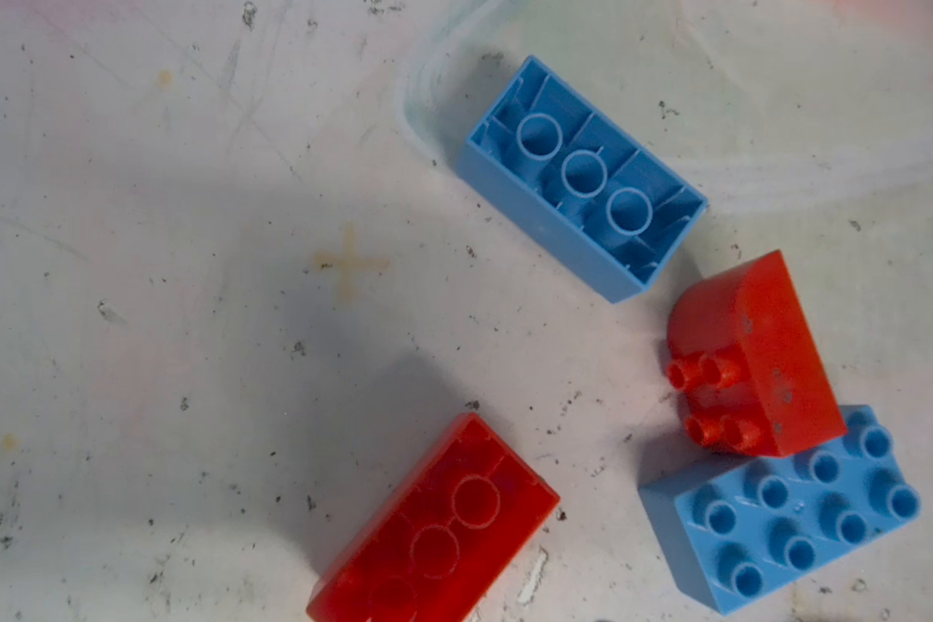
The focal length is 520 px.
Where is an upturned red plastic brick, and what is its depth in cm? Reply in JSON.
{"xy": [435, 555], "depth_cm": 13.3}
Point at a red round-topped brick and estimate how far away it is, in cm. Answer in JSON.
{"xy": [751, 355], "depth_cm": 13.7}
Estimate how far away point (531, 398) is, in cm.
16.0
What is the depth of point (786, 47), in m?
0.178
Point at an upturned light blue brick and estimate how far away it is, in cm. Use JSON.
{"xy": [583, 177], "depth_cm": 15.4}
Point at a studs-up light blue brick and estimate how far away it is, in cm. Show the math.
Location: (776, 510)
Edges: (667, 556), (895, 459)
Apparent span = √((895 - 667)² + (556 - 459)²) = 248 px
Real span ≈ 6.8 cm
Depth = focal length × real span / apparent span = 520 × 6.8 / 248 = 14.3 cm
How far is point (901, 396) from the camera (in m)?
0.167
